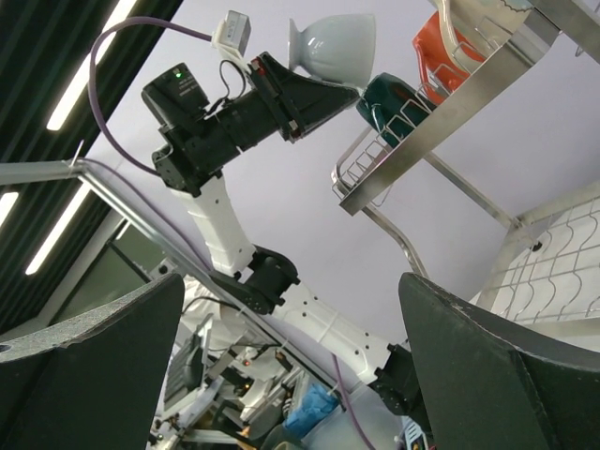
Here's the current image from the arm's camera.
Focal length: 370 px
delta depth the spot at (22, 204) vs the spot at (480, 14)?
approximately 2.332 m
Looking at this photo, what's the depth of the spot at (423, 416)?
approximately 0.574 m
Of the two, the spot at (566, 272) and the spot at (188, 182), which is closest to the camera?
the spot at (188, 182)
